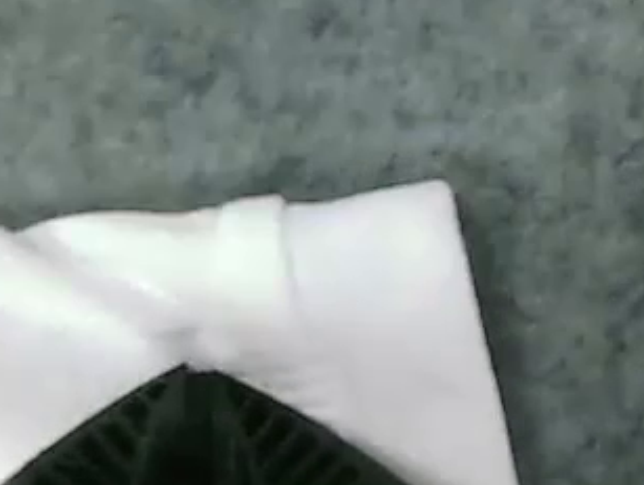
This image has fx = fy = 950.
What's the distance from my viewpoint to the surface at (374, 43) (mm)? 111
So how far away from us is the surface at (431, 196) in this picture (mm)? 114
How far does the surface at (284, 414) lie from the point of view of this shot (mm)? 114
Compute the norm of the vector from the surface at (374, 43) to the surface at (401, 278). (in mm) 28
